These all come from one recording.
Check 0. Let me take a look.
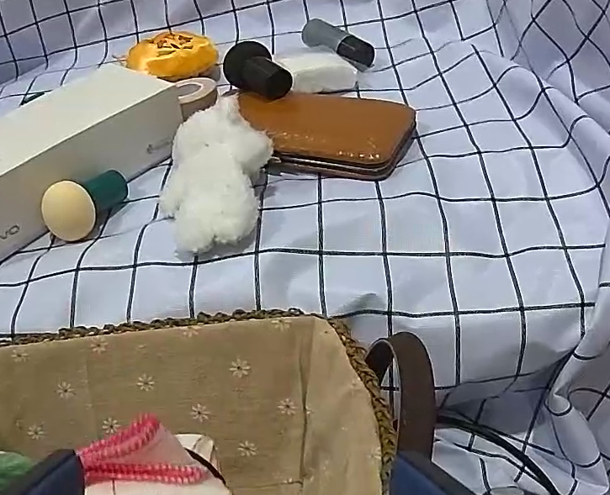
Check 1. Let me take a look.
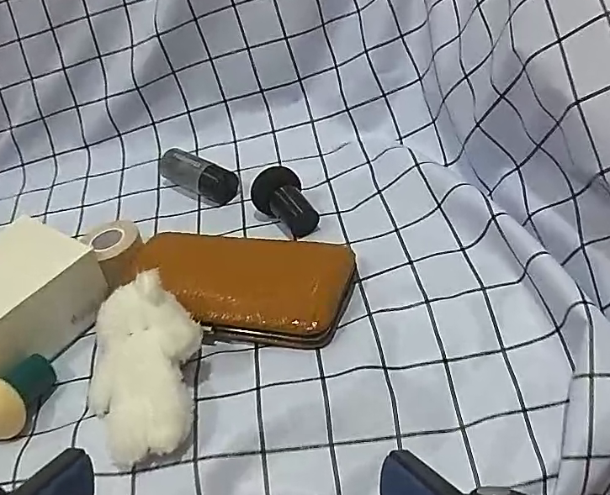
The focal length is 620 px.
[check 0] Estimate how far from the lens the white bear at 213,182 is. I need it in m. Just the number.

0.349

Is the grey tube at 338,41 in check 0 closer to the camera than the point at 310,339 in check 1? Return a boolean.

False

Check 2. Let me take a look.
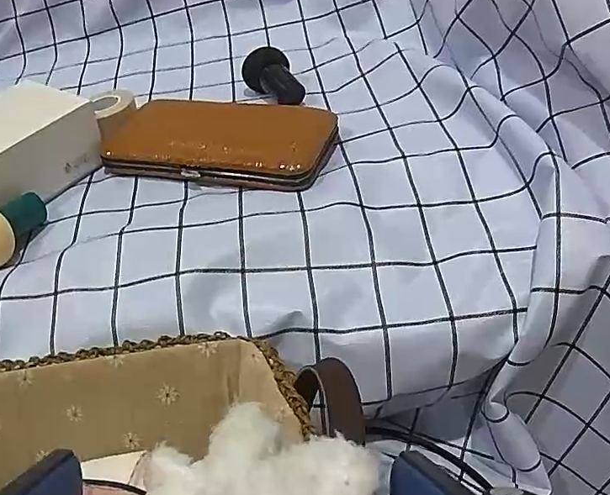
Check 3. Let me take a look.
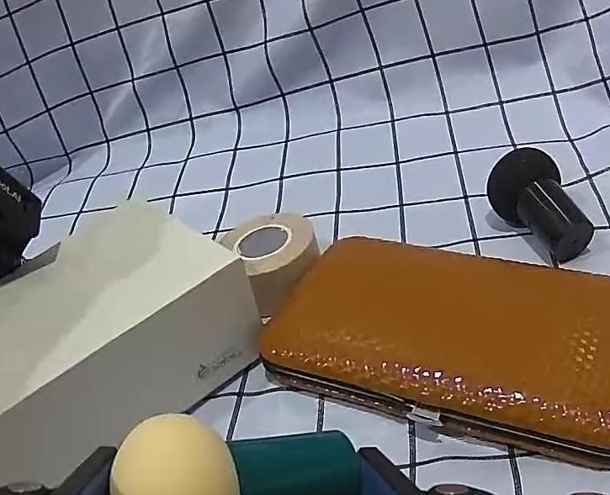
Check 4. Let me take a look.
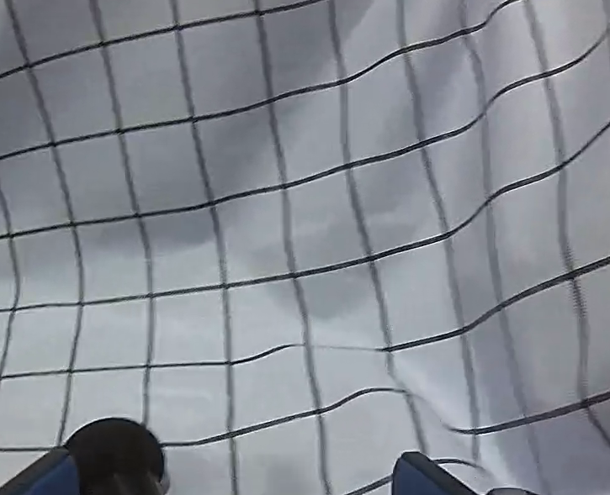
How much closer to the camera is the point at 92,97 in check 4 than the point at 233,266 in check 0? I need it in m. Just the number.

0.074

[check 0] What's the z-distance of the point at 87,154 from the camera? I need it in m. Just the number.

0.391

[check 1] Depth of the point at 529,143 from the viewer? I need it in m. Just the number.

0.388

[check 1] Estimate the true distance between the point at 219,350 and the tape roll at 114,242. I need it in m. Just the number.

0.128

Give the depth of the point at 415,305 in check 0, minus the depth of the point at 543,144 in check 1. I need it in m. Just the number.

-0.059

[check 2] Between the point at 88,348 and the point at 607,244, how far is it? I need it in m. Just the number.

0.273

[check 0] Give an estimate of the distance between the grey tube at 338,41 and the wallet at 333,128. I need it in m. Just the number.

0.144

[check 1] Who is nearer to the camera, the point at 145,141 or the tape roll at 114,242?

tape roll at 114,242

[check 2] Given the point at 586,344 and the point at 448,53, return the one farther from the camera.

point at 448,53

